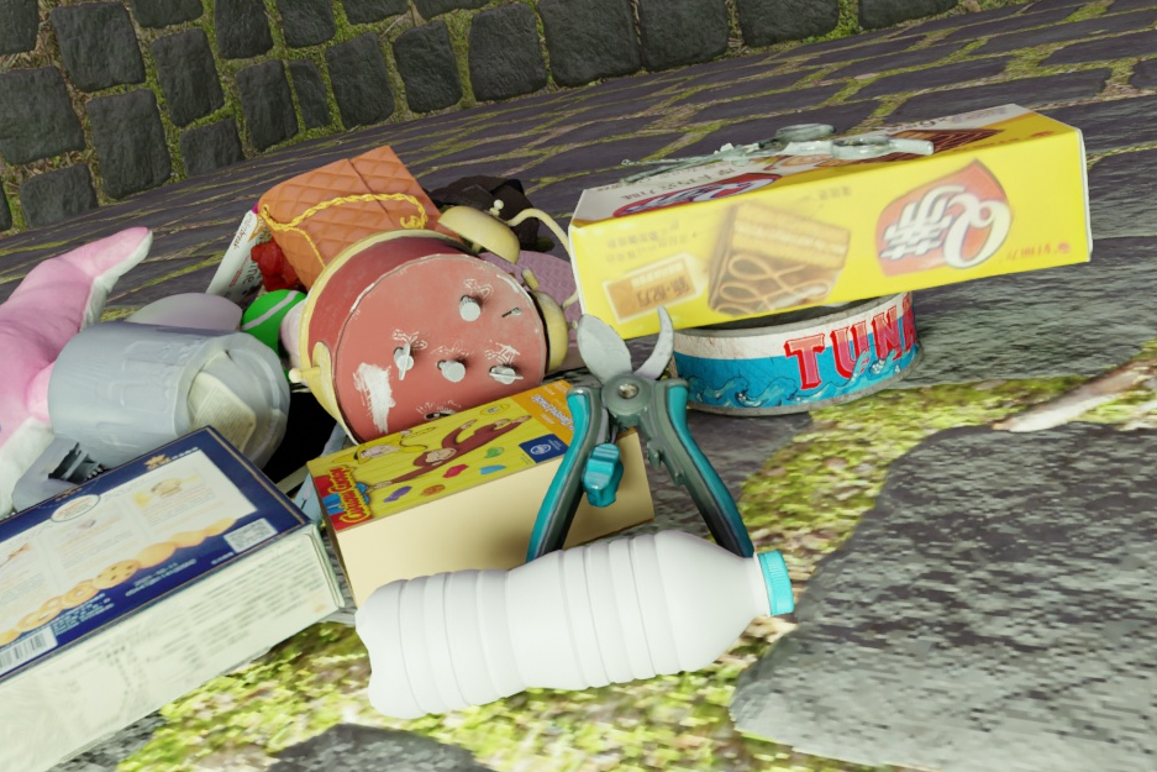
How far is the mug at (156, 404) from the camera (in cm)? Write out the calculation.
Edge pixels: (18, 482), (285, 433)
True size ≈ 14.3 cm
Size in the image = sqrt((285 - 18)^2 + (482 - 433)^2) = 271 px
Focal length ≈ 1130 px
Distance = focal length * true size / size in the image = 1130 * 14.3 / 271 = 59.6 cm
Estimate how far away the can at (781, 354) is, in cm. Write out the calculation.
Edge pixels: (675, 372), (916, 333)
True size ≈ 12.7 cm
Size in the image = sqrt((916 - 675)^2 + (372 - 333)^2) = 244 px
Distance = focal length * true size / size in the image = 1130 * 12.7 / 244 = 58.8 cm
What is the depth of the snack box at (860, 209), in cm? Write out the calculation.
Edge pixels: (570, 262), (1087, 176)
True size ≈ 26.2 cm
Size in the image = sqrt((1087 - 570)^2 + (262 - 176)^2) = 524 px
Distance = focal length * true size / size in the image = 1130 * 26.2 / 524 = 56.5 cm
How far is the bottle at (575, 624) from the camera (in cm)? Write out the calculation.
Edge pixels: (367, 654), (790, 582)
True size ≈ 13.8 cm
Size in the image = sqrt((790 - 367)^2 + (654 - 582)^2) = 429 px
Distance = focal length * true size / size in the image = 1130 * 13.8 / 429 = 36.3 cm
